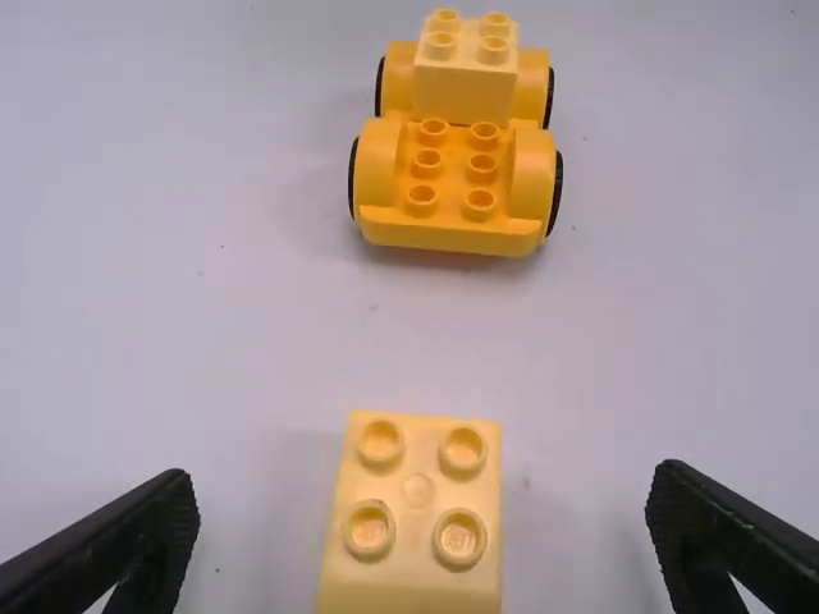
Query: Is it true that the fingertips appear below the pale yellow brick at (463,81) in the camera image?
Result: Yes.
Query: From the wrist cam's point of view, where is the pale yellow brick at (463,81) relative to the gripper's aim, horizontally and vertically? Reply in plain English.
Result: I'd say 1 cm to the right and 7 cm up.
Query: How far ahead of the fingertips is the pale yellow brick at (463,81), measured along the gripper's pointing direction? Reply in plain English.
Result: Estimated 10 cm.
